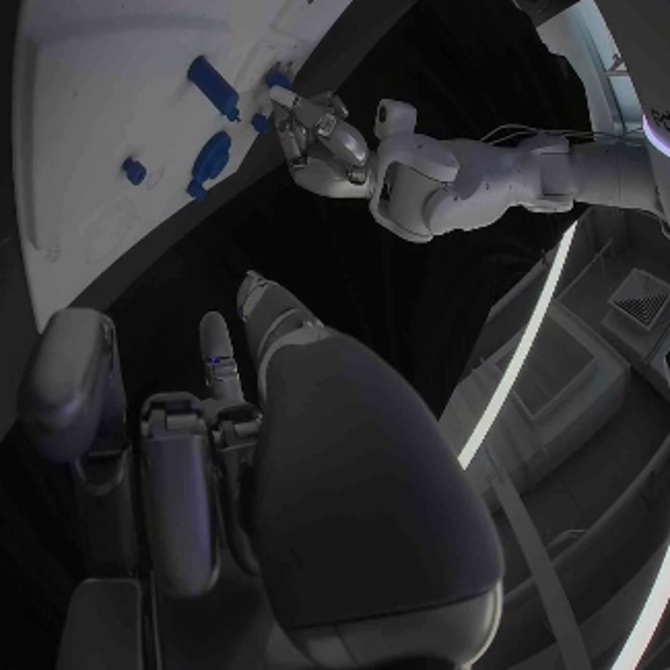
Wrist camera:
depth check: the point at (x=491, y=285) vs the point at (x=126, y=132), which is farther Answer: the point at (x=491, y=285)
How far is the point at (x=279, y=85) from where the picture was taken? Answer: 0.275 metres
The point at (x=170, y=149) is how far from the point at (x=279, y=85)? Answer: 0.150 metres
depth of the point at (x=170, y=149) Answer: 0.198 metres
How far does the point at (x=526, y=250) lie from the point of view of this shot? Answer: 1.243 metres
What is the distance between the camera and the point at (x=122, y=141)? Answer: 0.127 metres
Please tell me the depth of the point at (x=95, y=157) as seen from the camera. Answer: 0.112 metres
